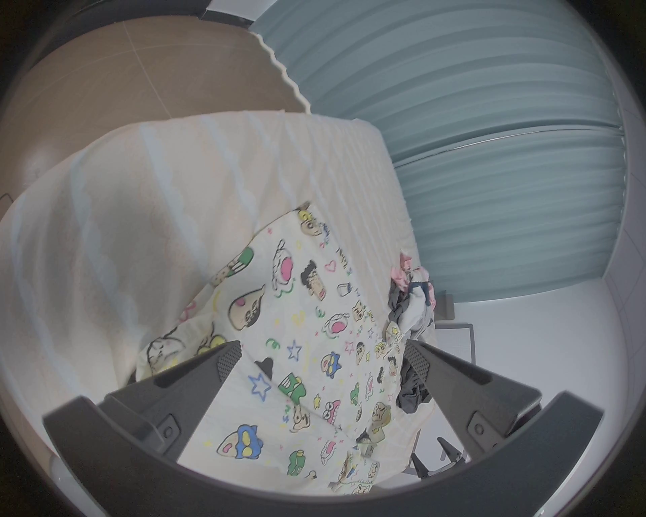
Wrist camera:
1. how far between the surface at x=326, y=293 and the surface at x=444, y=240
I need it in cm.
About 151.0 cm
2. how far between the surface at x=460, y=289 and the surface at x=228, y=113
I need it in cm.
About 219.5 cm
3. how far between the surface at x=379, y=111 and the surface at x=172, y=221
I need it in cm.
About 136.2 cm
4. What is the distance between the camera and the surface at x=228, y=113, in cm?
About 18.0 cm
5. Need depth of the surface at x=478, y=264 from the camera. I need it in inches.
About 50.5 in
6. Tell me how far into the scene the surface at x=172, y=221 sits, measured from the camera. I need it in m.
About 0.120 m
